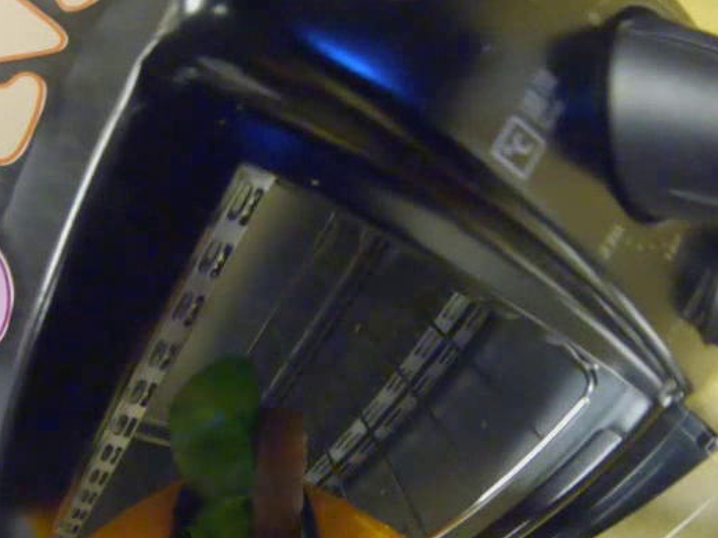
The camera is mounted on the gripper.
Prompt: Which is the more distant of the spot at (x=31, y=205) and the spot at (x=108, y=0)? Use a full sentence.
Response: Of the two, the spot at (x=31, y=205) and the spot at (x=108, y=0), the farther is the spot at (x=31, y=205).

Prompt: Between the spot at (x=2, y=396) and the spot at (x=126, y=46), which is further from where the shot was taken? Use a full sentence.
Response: In this photo, of the spot at (x=126, y=46) and the spot at (x=2, y=396), the more distant one is the spot at (x=2, y=396).

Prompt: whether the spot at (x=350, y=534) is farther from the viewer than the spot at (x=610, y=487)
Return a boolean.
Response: False

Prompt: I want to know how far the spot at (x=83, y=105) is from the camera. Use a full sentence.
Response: Along the camera's viewing axis, the spot at (x=83, y=105) is 0.412 metres out.

